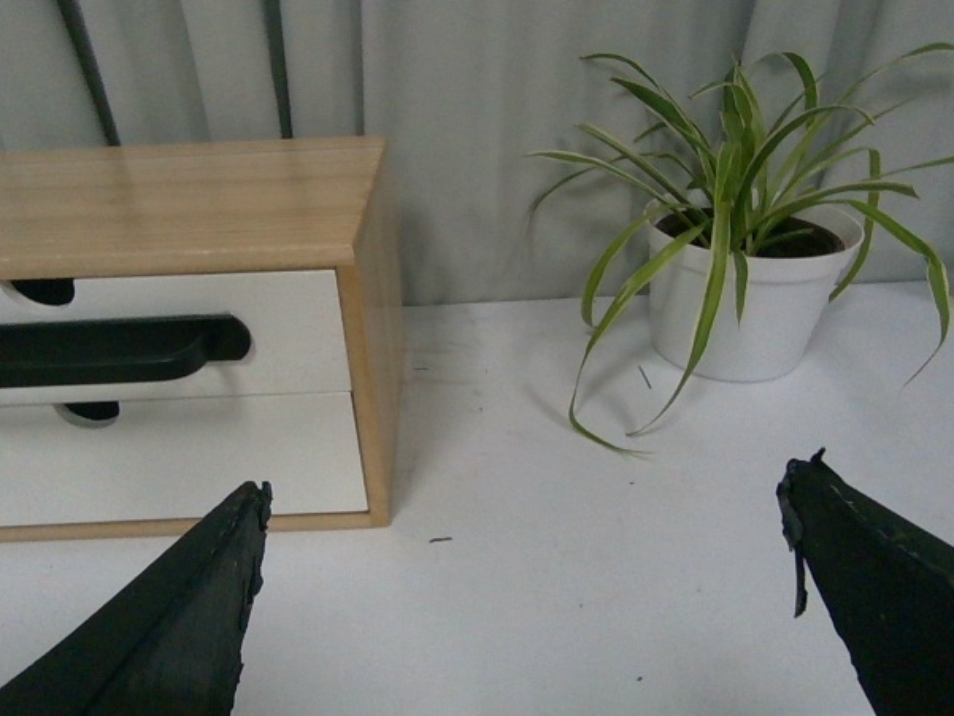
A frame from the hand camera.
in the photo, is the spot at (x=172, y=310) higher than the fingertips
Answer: Yes.
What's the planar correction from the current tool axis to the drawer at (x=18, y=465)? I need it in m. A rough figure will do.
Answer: Left 0.28 m, down 0.20 m.
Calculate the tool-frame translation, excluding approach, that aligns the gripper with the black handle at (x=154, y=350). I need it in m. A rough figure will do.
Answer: Left 0.16 m, down 0.10 m.
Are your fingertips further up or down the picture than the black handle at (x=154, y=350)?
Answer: Down.
